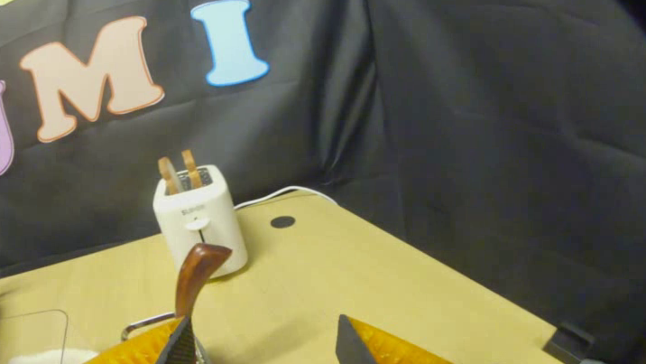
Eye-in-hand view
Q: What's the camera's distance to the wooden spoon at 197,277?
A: 179 mm
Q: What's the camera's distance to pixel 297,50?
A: 761 mm
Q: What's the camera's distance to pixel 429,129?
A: 789 mm
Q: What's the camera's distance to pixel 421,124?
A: 804 mm
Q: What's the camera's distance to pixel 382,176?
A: 922 mm
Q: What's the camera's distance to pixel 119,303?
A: 358 mm
